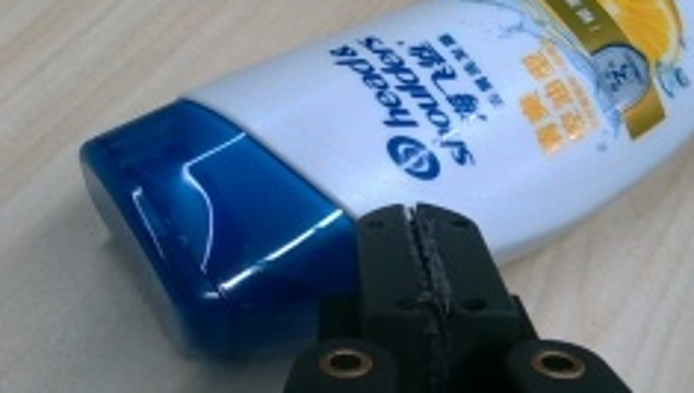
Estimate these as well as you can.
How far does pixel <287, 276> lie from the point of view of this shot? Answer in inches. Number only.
3.7
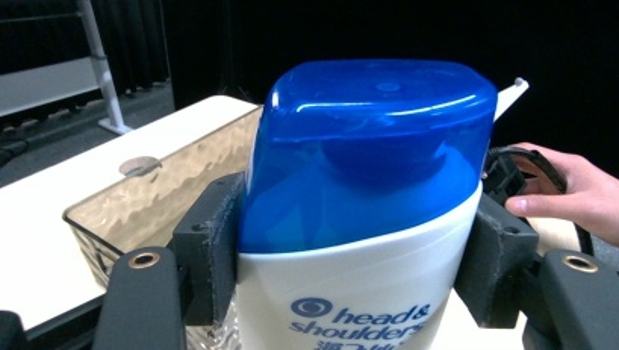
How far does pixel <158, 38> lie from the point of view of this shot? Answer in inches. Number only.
82.1
